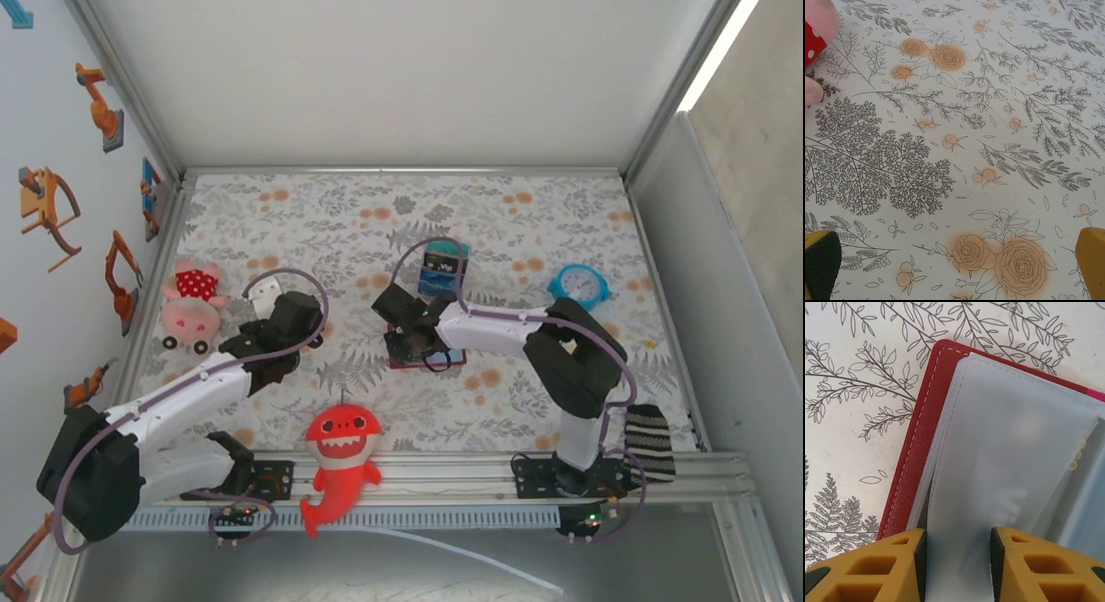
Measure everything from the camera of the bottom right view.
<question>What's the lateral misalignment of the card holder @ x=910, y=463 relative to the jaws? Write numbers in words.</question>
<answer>left: two centimetres</answer>
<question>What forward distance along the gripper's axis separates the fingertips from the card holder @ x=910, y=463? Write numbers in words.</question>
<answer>two centimetres</answer>
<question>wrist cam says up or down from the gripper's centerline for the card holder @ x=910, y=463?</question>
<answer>up</answer>
